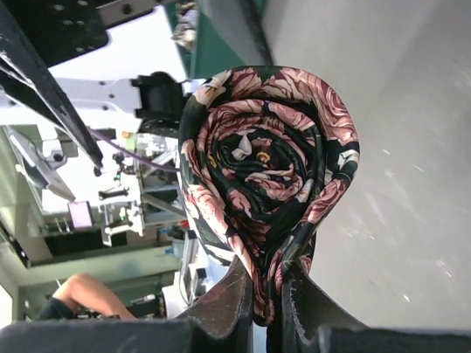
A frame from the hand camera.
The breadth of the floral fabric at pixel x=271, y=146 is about 56 millimeters.
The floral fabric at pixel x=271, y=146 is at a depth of 138 millimeters.
